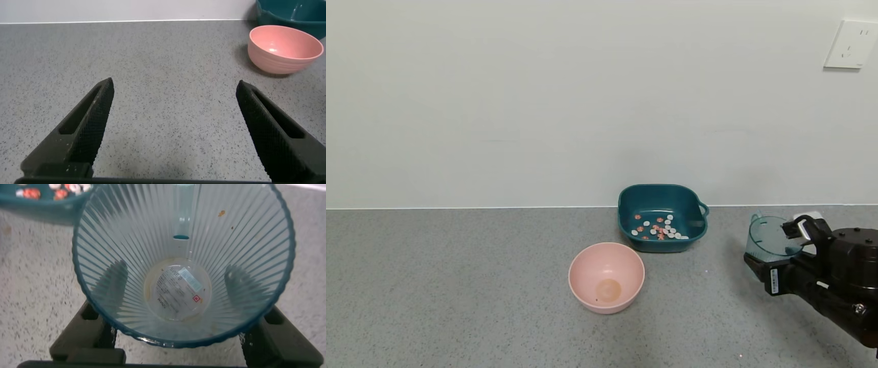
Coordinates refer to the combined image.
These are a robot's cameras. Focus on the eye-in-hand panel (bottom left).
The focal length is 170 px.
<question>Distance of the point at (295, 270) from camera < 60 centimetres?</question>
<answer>yes</answer>
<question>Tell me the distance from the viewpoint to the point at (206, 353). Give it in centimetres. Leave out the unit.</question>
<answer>20.2</answer>
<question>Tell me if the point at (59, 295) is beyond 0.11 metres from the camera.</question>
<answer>yes</answer>
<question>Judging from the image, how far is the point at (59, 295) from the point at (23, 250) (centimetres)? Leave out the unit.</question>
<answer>8.4</answer>
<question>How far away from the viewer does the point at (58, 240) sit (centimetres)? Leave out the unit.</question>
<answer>23.1</answer>
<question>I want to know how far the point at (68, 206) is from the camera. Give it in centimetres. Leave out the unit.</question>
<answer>17.2</answer>
